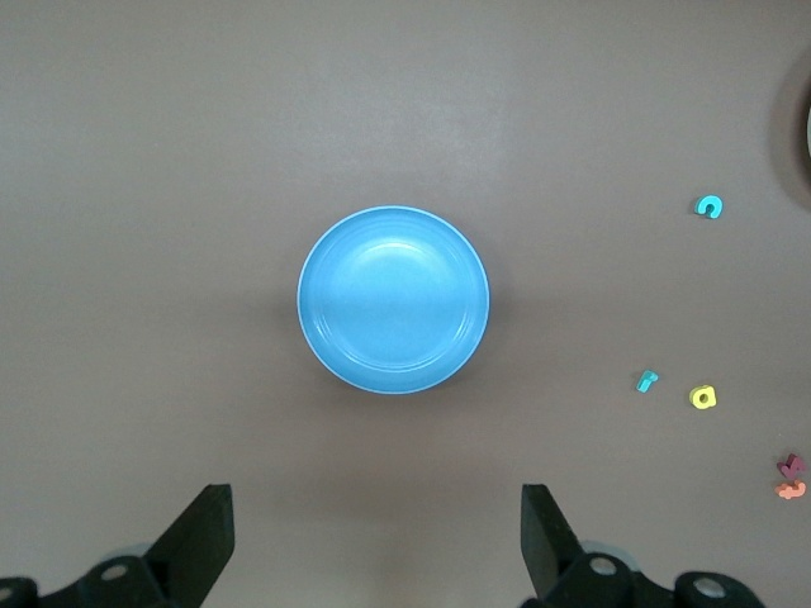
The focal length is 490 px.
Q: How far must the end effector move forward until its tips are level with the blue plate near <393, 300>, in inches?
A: 14.4 in in the pointing direction.
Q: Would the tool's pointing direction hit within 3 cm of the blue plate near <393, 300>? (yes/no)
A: No.
